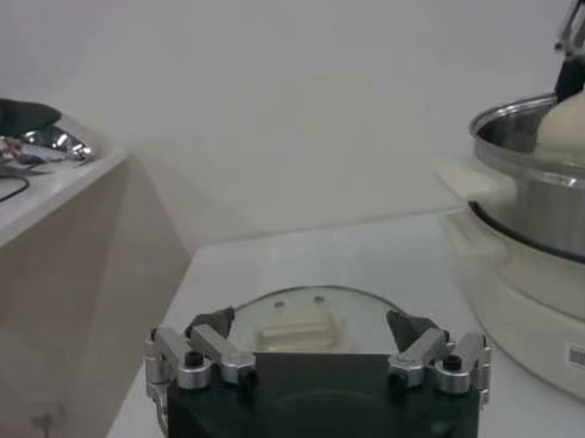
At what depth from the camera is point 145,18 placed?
0.583m

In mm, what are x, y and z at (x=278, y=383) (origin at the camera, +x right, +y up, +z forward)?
(-5, -62, 148)

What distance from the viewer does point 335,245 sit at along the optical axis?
65.1cm

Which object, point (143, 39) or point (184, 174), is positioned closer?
point (143, 39)

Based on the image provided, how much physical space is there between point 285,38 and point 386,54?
0.155m

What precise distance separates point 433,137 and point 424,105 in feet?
0.181

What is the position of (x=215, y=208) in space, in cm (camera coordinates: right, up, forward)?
(-14.0, 1.8, 71.3)

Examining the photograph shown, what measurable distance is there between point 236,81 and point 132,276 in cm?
43.5

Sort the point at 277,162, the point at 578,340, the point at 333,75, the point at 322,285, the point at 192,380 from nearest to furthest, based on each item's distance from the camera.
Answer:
the point at 192,380 < the point at 578,340 < the point at 322,285 < the point at 333,75 < the point at 277,162

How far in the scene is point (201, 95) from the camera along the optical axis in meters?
0.629

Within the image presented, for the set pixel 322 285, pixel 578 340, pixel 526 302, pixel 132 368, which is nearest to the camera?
pixel 578 340

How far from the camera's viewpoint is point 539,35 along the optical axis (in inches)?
22.39

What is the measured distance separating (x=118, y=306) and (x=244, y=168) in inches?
16.18

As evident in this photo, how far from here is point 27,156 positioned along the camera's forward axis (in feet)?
1.944

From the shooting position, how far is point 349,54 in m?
0.594

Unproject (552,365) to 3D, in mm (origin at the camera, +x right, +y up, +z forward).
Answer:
(230, -130, 340)

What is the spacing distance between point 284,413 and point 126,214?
0.670 metres

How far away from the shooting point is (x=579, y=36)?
0.310 meters

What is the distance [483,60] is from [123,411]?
673 mm

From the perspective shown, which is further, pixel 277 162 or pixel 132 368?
pixel 132 368

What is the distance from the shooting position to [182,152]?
0.670 metres

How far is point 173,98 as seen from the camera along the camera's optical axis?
2.075ft

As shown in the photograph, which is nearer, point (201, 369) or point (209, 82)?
point (201, 369)
